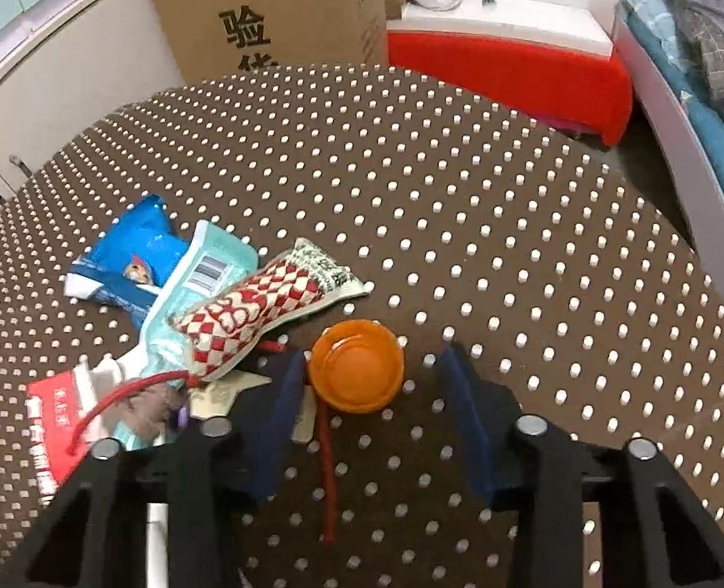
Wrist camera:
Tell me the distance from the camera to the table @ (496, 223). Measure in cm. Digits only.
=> 15.1
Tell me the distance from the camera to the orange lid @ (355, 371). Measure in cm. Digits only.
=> 12.0
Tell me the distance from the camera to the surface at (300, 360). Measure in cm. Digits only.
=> 11.0
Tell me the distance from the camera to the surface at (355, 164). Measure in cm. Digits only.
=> 17.6
